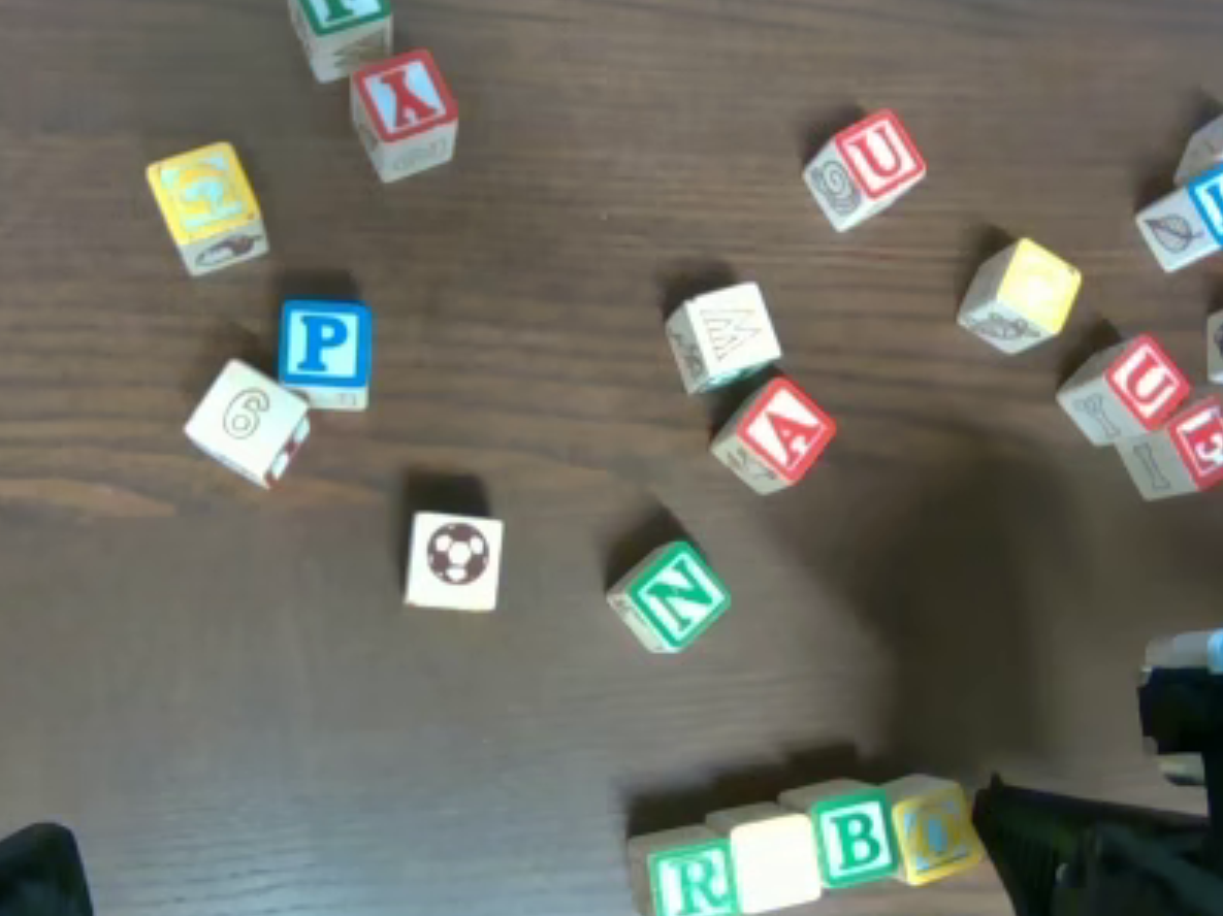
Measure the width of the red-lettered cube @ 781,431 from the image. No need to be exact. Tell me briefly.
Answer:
Probably around 4 cm.
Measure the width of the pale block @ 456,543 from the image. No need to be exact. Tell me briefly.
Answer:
Probably around 3 cm.
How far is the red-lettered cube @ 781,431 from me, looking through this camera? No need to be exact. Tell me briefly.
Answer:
Maybe 37 cm.
